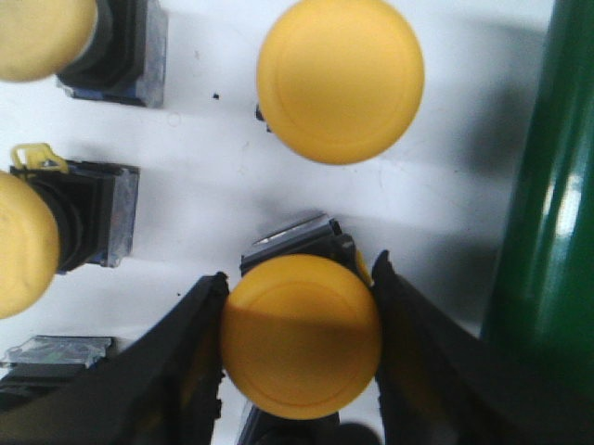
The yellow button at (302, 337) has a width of 0.038m.
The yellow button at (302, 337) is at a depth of 0.108m.
